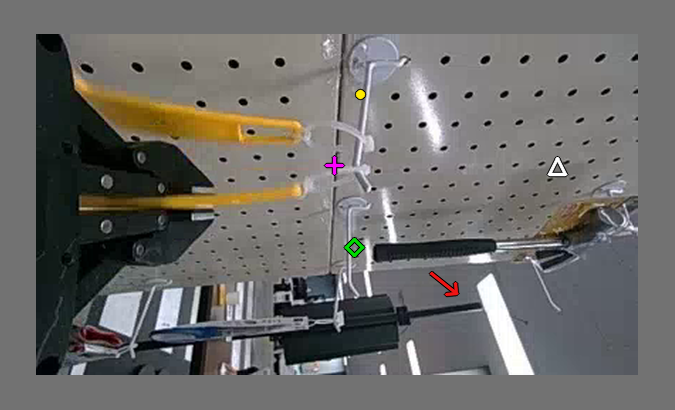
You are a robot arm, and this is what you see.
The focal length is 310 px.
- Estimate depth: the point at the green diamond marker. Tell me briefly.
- Estimated at 17.6 inches.
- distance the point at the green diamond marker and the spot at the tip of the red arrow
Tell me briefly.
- Straight line: 140.7 inches.
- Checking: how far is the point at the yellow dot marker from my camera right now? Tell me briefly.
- Estimated at 8.8 inches.
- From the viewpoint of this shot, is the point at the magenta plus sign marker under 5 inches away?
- no
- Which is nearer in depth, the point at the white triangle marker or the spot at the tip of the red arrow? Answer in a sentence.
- The point at the white triangle marker is the nearer one.
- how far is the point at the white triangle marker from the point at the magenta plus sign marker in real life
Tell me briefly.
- Somewhere around 9.6 inches.
